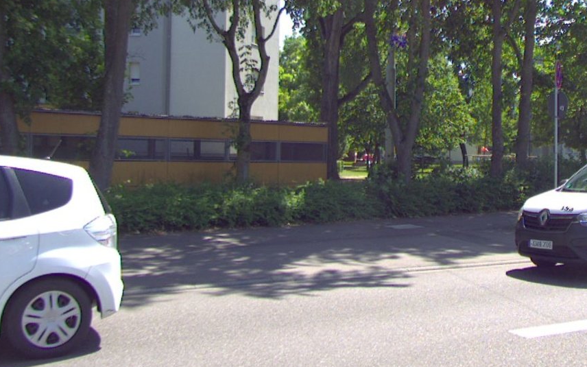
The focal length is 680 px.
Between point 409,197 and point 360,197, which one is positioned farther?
point 409,197

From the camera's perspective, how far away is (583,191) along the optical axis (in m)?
9.02

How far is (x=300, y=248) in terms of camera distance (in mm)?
10779

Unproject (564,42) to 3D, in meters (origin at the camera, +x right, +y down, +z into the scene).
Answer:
(10.76, -5.36, 25.88)

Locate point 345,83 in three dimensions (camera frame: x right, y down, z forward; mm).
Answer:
(2770, -5042, 35230)

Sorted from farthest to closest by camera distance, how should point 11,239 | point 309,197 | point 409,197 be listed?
point 409,197 > point 309,197 > point 11,239

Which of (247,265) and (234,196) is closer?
(247,265)

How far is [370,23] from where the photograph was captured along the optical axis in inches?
811

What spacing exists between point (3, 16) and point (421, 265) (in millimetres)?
8165

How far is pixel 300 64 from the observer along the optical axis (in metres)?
69.4

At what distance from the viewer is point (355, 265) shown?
9.48 m

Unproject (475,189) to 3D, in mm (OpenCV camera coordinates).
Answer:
(4699, 157, 17197)

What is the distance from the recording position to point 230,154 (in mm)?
17564

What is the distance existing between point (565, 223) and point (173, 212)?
6.93 meters

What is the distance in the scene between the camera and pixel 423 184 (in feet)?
55.2

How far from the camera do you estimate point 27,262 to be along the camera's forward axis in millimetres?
5282

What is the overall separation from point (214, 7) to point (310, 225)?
8.62 m

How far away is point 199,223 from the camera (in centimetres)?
1265

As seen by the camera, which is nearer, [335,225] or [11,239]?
[11,239]

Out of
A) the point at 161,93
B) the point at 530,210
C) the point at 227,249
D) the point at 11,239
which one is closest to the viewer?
the point at 11,239

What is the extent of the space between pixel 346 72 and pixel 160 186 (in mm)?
22335

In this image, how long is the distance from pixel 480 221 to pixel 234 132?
6.04 m

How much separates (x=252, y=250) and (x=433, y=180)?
871cm
